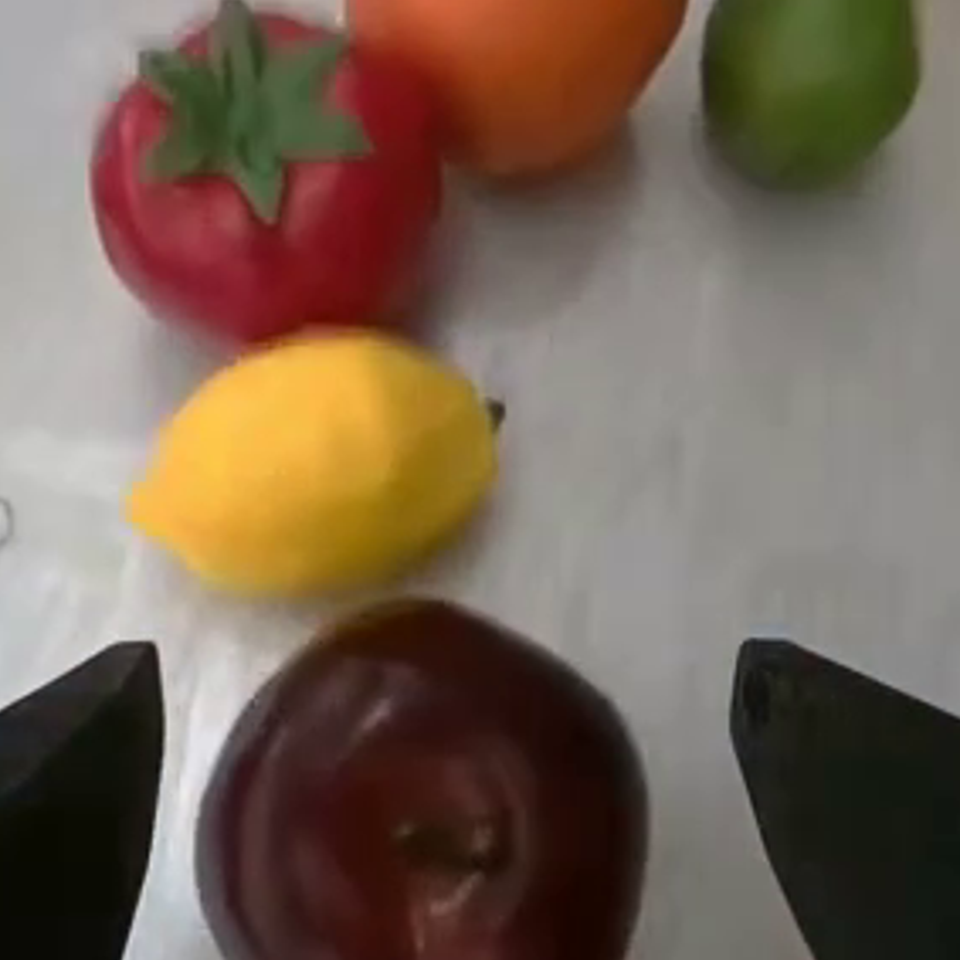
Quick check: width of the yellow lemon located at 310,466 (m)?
0.060
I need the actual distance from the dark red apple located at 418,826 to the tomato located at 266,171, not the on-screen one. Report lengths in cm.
12.0
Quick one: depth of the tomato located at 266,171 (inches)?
7.9
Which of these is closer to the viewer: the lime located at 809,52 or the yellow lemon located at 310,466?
yellow lemon
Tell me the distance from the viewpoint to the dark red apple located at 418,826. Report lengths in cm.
14.2
